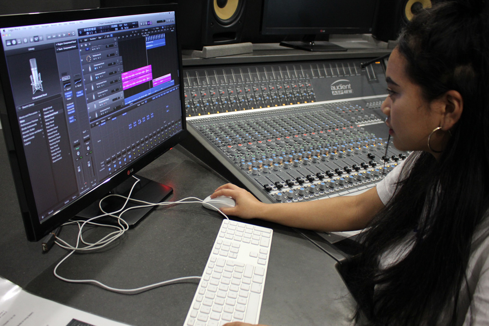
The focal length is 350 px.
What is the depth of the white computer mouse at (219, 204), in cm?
96.0
